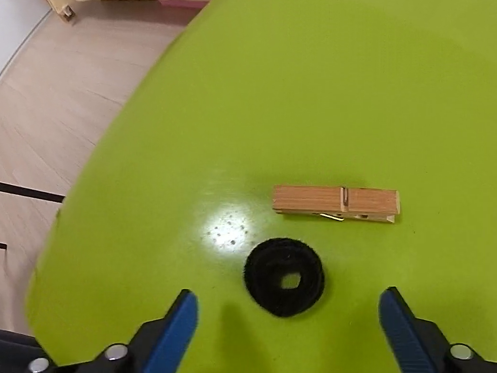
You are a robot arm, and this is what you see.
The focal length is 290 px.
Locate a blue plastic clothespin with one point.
not visible

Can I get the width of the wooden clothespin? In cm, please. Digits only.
1.4

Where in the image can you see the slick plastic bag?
not in this picture

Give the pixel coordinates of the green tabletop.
[381, 77]

